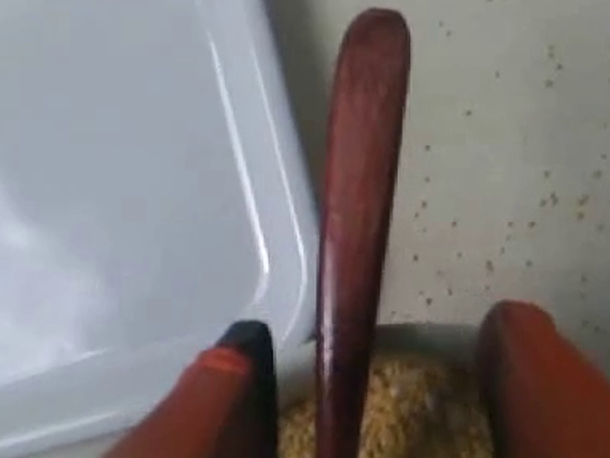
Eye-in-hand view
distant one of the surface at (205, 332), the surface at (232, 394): the surface at (205, 332)
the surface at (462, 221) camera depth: 20.1 cm
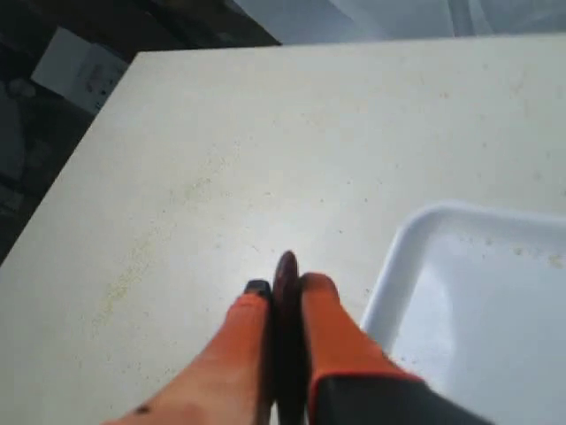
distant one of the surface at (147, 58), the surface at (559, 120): the surface at (147, 58)
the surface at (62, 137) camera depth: 148.0 cm
